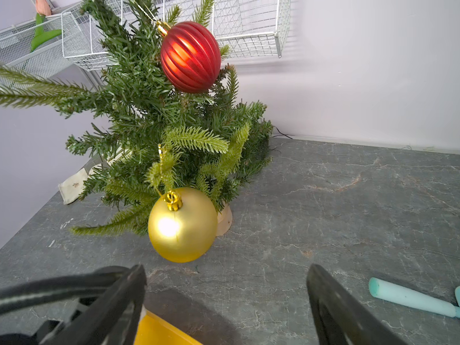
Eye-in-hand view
sideways move to the small tree: 1.6 inches to the left
the ribbed red ornament offset from the jaw tips along pointing direction: 4.9 inches
gripper lateral delta to the ribbed red ornament: 1.2 inches to the left
